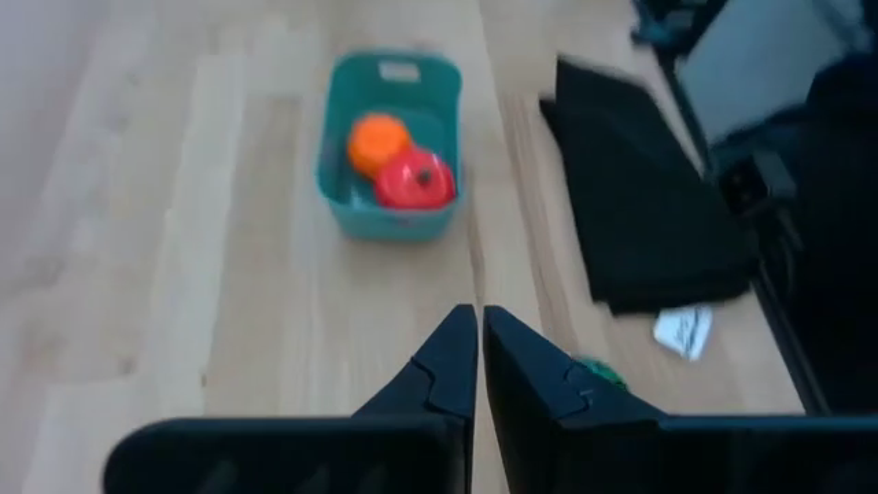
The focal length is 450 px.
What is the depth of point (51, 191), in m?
0.33
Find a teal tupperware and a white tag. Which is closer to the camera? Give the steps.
Teal tupperware: pixel (398, 83), depth ≈ 36.8 cm
White tag: pixel (681, 331), depth ≈ 32.9 cm
Depths: 32.9 < 36.8
Closer: white tag
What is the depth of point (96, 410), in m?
0.27
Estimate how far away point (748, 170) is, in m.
0.35
